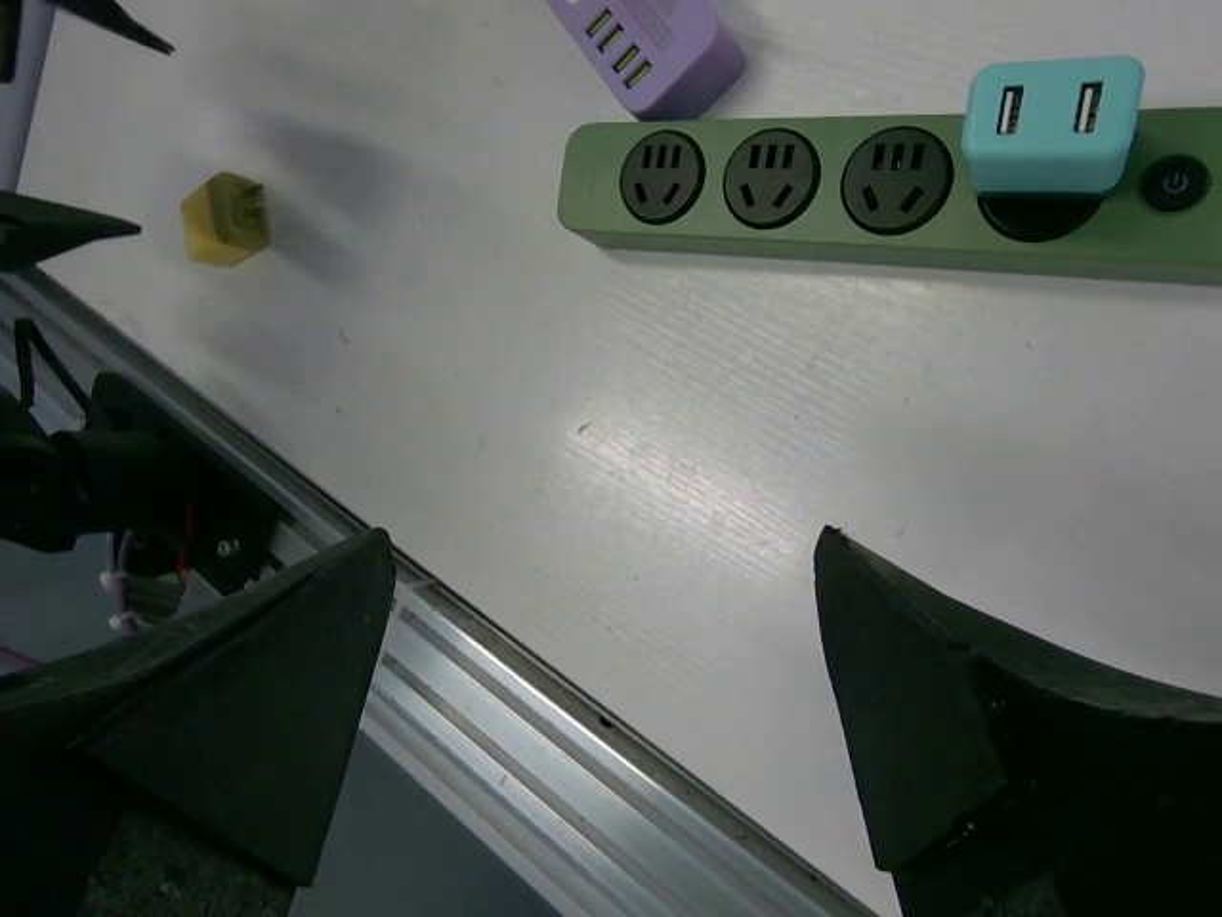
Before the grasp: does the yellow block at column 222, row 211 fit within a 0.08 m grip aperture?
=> Yes.
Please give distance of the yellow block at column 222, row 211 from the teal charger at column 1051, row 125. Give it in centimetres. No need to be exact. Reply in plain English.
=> The 3D distance between the yellow block at column 222, row 211 and the teal charger at column 1051, row 125 comes to 42 cm.
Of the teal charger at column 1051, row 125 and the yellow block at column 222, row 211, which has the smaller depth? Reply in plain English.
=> In the comparison between the teal charger at column 1051, row 125 and the yellow block at column 222, row 211, the closer to the camera is the teal charger.
